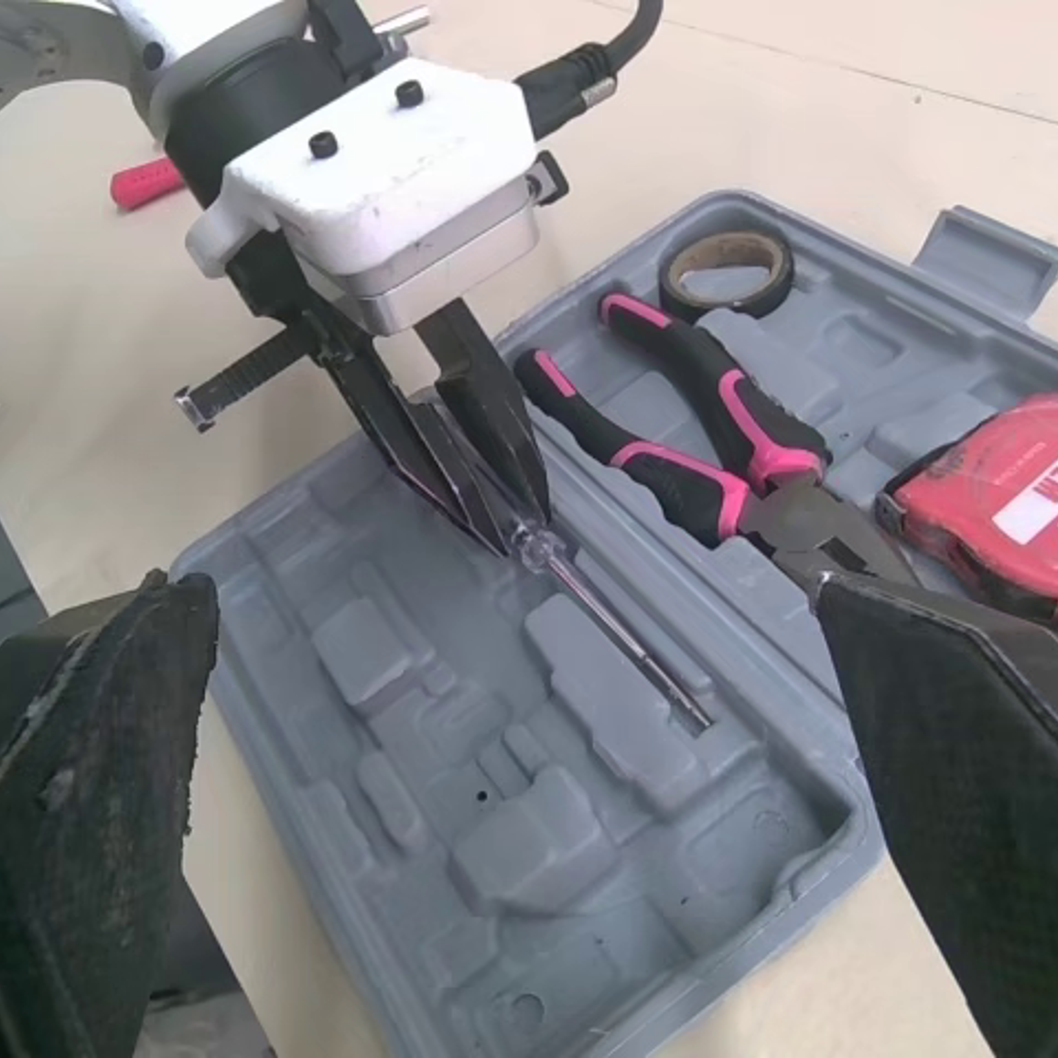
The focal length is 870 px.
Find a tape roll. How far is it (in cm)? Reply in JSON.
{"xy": [732, 247], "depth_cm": 31.1}
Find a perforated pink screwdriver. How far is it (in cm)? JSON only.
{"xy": [139, 186], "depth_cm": 46.8}
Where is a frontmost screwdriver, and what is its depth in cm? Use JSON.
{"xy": [536, 545], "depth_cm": 25.7}
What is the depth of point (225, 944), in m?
0.233
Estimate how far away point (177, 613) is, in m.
0.088
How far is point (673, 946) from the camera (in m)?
0.193
